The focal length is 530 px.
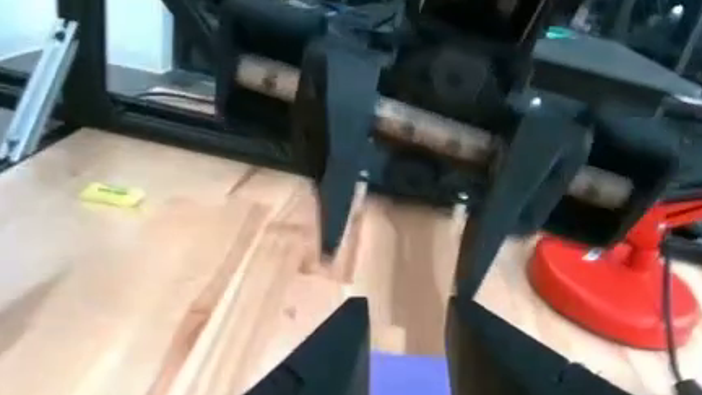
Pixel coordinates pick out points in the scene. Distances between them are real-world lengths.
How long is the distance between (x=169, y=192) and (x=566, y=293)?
358 millimetres

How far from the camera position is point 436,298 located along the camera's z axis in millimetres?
418

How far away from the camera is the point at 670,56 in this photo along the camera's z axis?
3054 millimetres

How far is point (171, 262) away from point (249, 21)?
0.24m

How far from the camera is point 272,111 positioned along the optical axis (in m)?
0.22

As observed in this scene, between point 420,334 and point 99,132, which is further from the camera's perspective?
point 99,132

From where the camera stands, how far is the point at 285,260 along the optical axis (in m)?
0.42

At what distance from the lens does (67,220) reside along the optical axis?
411 millimetres

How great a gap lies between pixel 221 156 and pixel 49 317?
283 mm

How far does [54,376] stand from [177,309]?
8.3cm

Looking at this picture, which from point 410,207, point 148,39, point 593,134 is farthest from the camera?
point 148,39

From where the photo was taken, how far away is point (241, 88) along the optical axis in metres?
0.22

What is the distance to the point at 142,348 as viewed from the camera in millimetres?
309

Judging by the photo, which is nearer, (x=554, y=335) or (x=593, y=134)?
(x=593, y=134)

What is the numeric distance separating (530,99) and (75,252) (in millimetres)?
325

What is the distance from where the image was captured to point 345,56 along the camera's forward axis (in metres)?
0.20

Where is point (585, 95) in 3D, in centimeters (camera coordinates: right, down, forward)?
(36.5, -15.9, 81.7)

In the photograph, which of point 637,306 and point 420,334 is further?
point 637,306

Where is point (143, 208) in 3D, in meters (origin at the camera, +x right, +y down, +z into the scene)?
(-0.175, 0.010, 0.448)

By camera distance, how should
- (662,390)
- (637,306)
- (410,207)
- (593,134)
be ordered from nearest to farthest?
(593,134) → (662,390) → (637,306) → (410,207)

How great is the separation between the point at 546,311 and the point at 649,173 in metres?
0.25

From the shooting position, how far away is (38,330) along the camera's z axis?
0.31 m

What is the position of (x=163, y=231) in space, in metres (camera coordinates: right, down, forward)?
(-0.150, 0.028, 0.424)
